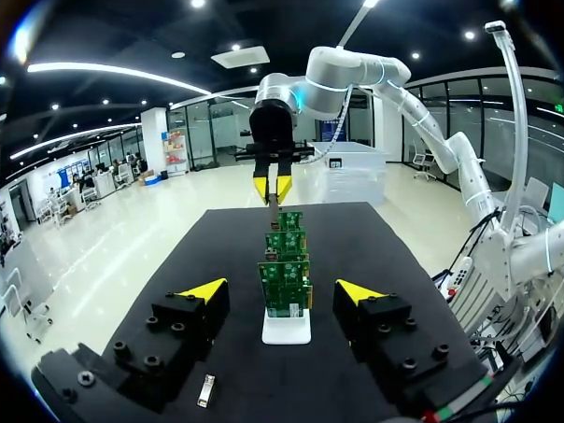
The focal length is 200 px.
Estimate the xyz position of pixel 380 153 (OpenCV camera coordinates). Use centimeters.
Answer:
(128.1, -75.5, 225.7)

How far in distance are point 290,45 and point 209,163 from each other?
13.429 ft

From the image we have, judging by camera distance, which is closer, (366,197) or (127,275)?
(127,275)

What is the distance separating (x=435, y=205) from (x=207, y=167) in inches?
231.78

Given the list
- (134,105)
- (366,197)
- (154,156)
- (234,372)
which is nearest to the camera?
(234,372)

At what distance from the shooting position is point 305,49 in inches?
112.23

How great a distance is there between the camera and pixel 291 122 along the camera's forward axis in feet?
0.967

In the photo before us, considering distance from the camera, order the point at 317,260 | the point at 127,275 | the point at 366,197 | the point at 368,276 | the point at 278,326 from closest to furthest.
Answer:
the point at 278,326
the point at 368,276
the point at 317,260
the point at 127,275
the point at 366,197

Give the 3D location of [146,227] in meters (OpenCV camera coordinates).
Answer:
(-2.062, 0.245, 2.462)

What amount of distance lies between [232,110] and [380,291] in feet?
19.708

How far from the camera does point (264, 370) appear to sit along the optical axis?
22.2cm

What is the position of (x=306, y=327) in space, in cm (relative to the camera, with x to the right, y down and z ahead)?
(4.1, 19.7, 29.0)

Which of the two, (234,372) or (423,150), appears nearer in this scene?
(234,372)

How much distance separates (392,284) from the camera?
35.8 centimetres

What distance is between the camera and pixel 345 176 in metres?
2.375

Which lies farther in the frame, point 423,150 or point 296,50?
point 423,150

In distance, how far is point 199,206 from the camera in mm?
3024

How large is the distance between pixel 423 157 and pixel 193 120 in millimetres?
6462

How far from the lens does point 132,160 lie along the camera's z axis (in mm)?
5008

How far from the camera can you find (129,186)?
16.837 ft

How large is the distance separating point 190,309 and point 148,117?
695.0cm

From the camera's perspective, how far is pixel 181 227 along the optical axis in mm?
2416

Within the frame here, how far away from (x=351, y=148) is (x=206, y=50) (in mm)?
3081
